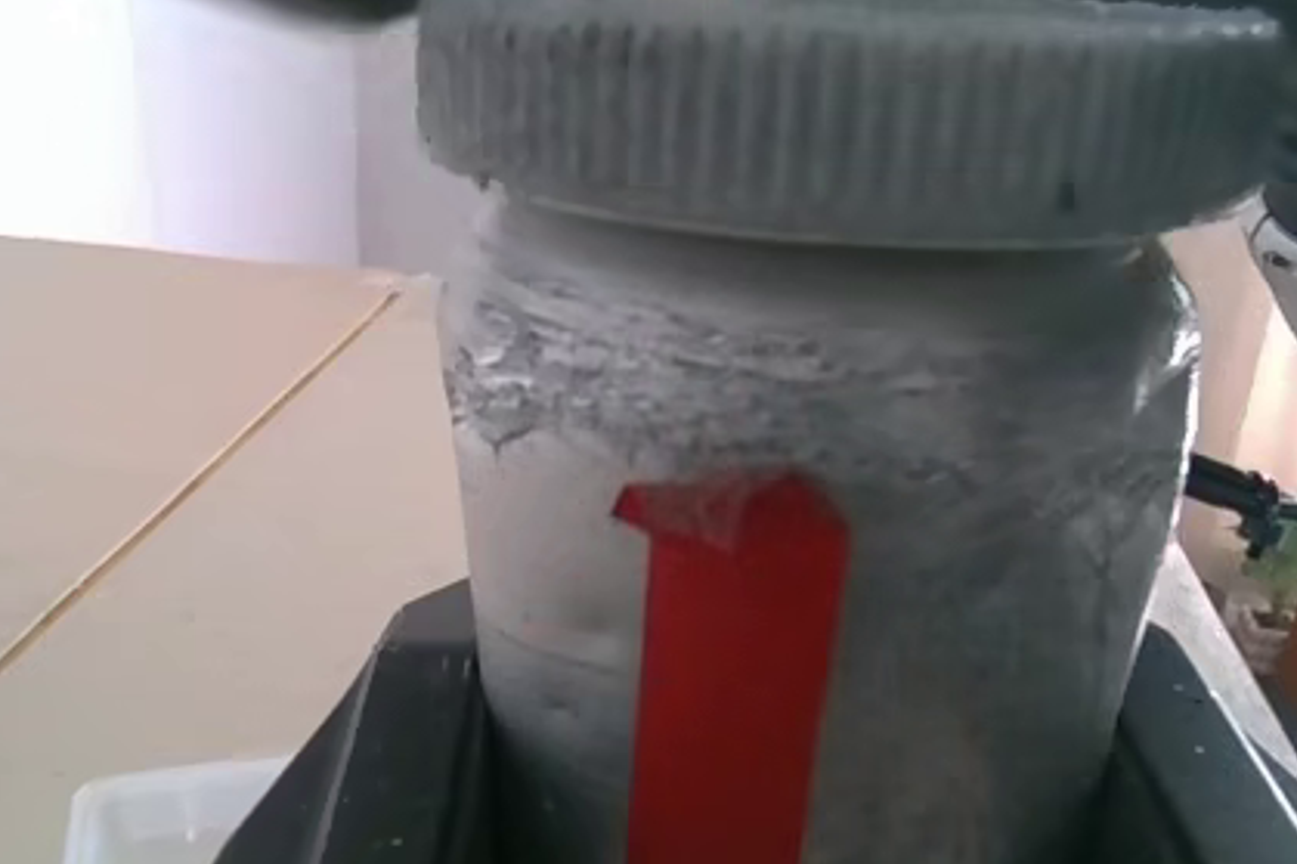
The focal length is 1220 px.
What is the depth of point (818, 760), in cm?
6.2
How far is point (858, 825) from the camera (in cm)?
6.5
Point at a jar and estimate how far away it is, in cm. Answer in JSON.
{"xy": [815, 627], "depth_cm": 5.9}
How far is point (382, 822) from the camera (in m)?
0.064
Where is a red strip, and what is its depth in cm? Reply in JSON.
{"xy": [722, 843], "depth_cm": 6.4}
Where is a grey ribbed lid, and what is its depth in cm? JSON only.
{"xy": [846, 97], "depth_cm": 5.3}
